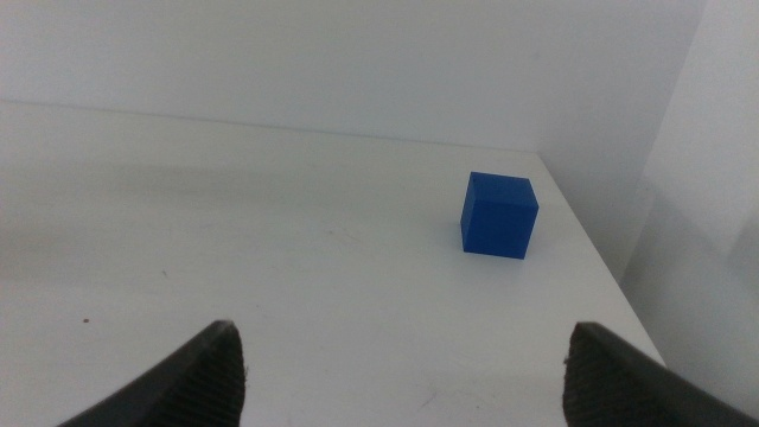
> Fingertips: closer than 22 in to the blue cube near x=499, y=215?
Yes.
